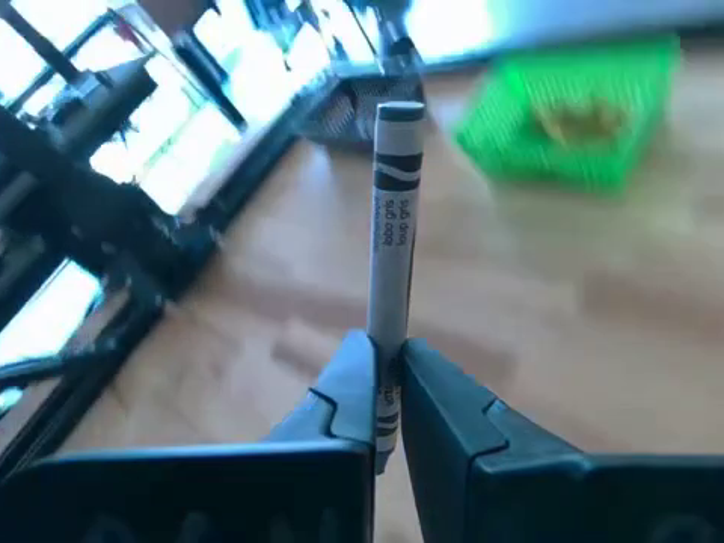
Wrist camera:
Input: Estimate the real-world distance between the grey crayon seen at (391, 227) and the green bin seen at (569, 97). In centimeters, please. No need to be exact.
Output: 43 cm
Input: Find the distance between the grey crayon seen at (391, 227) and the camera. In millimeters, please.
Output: 87 mm
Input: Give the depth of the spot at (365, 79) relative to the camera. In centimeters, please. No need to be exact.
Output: 64 cm
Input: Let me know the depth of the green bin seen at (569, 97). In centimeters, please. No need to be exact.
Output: 44 cm
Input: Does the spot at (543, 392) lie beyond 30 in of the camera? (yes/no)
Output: no
